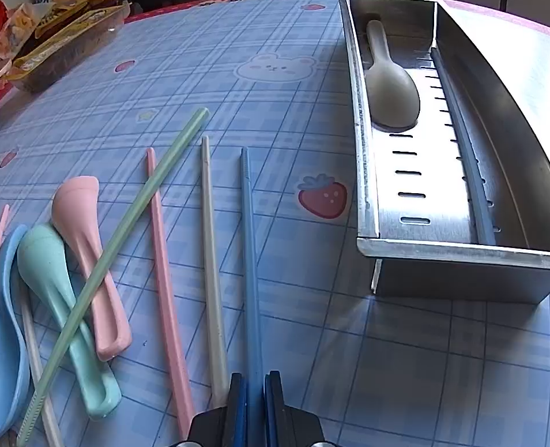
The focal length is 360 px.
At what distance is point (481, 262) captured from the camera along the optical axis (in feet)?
0.325

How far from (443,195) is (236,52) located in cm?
23.4

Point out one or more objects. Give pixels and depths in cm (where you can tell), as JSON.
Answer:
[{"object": "blue chopstick", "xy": [475, 186], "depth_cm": 16.2}, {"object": "metal tray", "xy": [458, 240]}, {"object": "beige spoon", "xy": [391, 87], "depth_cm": 20.5}]

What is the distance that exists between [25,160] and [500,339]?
1.247 feet

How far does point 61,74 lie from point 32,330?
15.57 inches

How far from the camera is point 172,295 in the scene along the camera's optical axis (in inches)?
5.94

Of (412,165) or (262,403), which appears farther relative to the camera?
(412,165)

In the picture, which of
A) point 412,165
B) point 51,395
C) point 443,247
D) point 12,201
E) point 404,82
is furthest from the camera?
point 12,201

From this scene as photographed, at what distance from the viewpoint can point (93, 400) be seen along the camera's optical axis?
0.386 ft

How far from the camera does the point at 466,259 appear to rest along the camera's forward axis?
0.328ft

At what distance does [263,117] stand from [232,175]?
56 millimetres

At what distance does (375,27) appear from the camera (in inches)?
10.82

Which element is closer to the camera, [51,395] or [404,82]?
[51,395]

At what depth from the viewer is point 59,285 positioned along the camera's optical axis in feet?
0.508

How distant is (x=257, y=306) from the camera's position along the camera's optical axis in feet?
0.476

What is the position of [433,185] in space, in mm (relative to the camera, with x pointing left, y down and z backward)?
(-82, -22, -172)

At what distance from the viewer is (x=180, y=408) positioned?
0.382 ft

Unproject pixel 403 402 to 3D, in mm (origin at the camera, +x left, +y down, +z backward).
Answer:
(-48, 63, -111)
